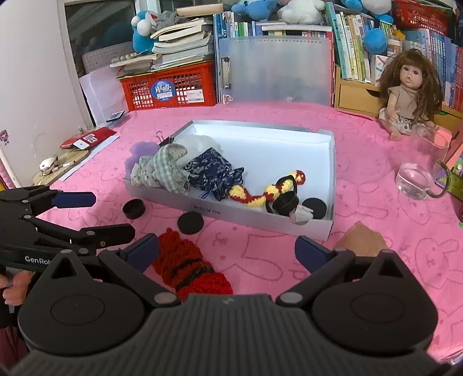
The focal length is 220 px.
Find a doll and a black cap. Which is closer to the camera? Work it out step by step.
Doll: at (402, 108), depth: about 38.5 cm
Black cap: at (190, 222), depth: about 26.8 cm
Compare the depths: 26.8 < 38.5
Answer: black cap
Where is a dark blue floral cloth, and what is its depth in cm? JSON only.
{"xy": [213, 174], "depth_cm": 29.8}
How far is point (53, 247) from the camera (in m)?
0.11
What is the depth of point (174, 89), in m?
0.66
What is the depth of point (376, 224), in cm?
23.0
